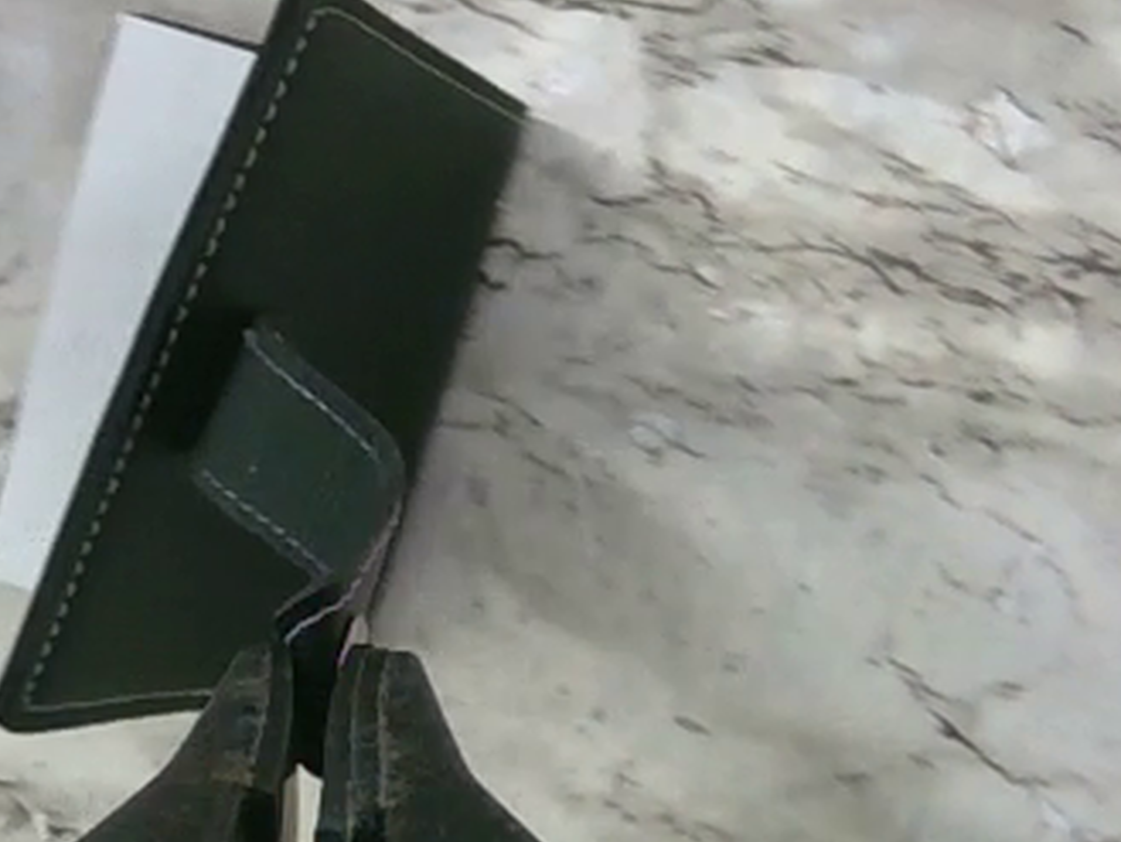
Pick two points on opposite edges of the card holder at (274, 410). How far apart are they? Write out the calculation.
Actual size ≈ 9.9 cm
Edge pixels: (155, 709), (422, 41)
Apparent size = √((422 − 155)² + (709 − 41)²) = 719 px
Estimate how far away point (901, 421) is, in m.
0.220
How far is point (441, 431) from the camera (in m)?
0.252
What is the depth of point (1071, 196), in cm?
21.0
